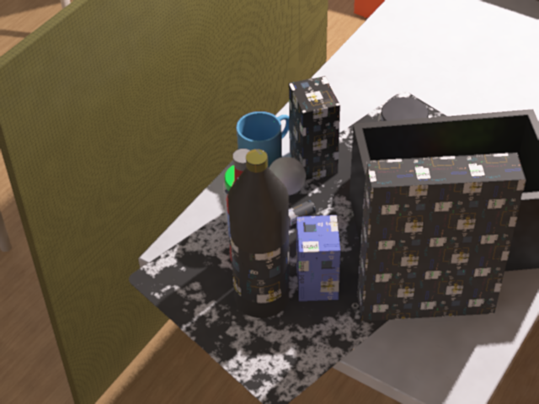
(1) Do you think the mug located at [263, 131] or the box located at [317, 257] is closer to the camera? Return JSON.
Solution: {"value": "box"}
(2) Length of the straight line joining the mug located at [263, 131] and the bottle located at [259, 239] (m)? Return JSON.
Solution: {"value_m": 0.43}
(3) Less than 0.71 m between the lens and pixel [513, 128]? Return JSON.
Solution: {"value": false}
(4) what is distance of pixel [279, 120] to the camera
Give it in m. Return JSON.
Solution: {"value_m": 1.81}
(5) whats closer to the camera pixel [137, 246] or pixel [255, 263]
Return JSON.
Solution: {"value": "pixel [255, 263]"}
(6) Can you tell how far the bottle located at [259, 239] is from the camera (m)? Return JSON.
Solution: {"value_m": 1.47}
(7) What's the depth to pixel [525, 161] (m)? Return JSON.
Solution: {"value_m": 1.70}
